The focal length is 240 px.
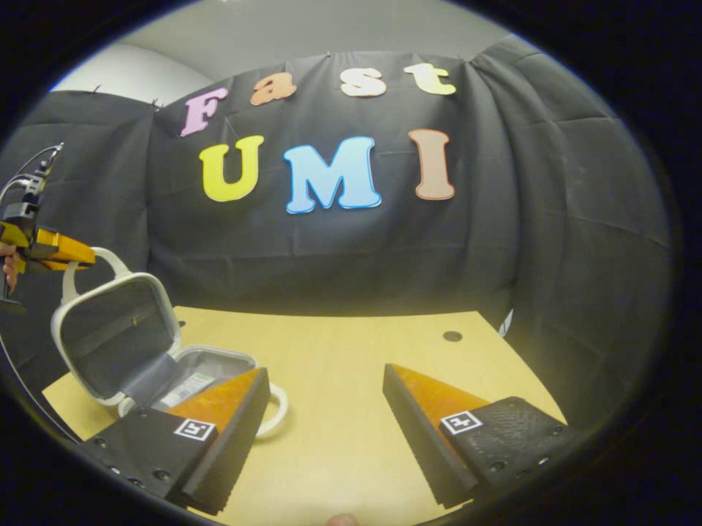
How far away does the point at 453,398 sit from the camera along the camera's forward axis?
91 millimetres

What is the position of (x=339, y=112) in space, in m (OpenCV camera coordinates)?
(-0.021, -0.652, 0.710)

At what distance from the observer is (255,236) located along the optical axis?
2.677 ft

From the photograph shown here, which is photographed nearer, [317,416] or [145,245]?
[317,416]

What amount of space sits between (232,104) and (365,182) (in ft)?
2.558

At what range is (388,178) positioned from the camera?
74.3cm

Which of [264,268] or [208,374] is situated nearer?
[208,374]

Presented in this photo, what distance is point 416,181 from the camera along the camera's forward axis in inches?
29.02

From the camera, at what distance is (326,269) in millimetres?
814

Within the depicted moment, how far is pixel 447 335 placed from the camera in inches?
21.86

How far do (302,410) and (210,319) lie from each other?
49.4cm

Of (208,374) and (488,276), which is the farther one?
(488,276)

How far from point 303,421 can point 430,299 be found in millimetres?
636

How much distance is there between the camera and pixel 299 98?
2.320 feet

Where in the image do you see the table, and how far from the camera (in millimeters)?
(351, 410), 334 millimeters

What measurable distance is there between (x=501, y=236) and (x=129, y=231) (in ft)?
5.357

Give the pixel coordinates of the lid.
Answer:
(99, 264)

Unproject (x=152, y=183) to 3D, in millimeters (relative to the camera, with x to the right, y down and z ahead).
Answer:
(-1002, -487, 802)

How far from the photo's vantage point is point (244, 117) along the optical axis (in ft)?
2.417
